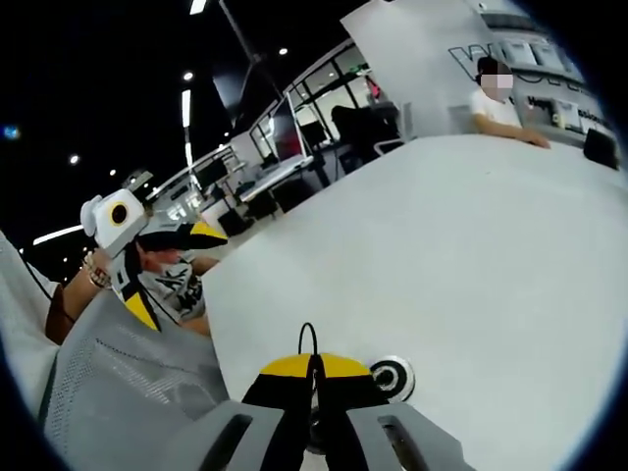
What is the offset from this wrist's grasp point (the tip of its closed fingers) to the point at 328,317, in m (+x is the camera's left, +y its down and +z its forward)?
(-0.009, 0.010, 0.087)

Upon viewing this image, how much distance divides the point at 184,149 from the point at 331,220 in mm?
4283

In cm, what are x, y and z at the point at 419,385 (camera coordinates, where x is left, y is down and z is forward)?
(-7.6, 9.9, 11.5)

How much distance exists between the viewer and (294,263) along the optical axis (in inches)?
13.18

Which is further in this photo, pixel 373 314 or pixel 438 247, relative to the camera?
pixel 438 247

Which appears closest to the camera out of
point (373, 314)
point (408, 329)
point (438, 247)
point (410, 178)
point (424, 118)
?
point (408, 329)

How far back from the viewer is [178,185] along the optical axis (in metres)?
3.476

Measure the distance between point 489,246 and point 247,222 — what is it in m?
3.070

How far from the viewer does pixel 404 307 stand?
180mm

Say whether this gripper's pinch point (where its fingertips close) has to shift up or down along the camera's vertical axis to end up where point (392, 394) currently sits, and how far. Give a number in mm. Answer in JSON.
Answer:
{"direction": "down", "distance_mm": 36}

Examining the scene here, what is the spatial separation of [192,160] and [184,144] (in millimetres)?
491

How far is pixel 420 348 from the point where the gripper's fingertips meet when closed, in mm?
83

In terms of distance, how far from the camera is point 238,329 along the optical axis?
25.7cm

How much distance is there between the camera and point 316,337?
198mm

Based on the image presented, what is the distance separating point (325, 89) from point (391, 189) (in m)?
3.374

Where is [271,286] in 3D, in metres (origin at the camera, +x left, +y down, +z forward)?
(0.069, 0.055, 0.312)

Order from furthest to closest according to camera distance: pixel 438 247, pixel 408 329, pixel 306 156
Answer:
pixel 306 156
pixel 438 247
pixel 408 329

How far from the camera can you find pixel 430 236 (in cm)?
23.9

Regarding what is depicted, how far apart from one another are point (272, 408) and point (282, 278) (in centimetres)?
26.8

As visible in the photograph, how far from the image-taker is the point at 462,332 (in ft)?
0.424

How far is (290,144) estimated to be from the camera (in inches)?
25.57

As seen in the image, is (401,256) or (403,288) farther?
(401,256)

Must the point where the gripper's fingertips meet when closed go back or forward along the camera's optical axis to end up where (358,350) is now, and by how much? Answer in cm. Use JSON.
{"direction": "forward", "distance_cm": 4.0}

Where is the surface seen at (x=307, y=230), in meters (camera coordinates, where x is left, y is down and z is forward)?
(0.018, -0.041, 0.421)

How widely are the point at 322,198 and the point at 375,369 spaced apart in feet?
1.581

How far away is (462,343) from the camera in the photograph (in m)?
0.122
